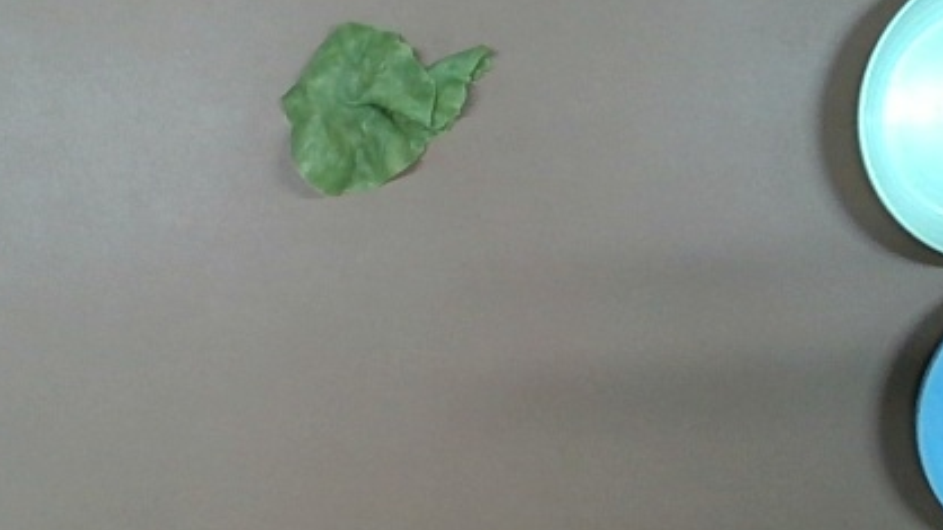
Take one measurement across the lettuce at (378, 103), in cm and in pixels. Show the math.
Physical span ≈ 9.5 cm
Opposite edges: (312, 55), (431, 141)
Span in pixels = √((431 − 312)² + (141 − 55)²) = 147 px
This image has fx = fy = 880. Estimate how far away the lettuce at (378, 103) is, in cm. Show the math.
Distance from the camera = focal length × physical span ÷ span in pixels = 880 × 9.5 ÷ 147 = 56.9 cm
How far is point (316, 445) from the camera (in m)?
0.60
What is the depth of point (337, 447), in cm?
60.0
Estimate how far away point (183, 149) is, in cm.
58.3
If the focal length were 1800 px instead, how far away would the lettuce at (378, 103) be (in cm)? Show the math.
Distance from the camera = focal length × physical span ÷ span in pixels = 1800 × 9.5 ÷ 147 = 116.3 cm
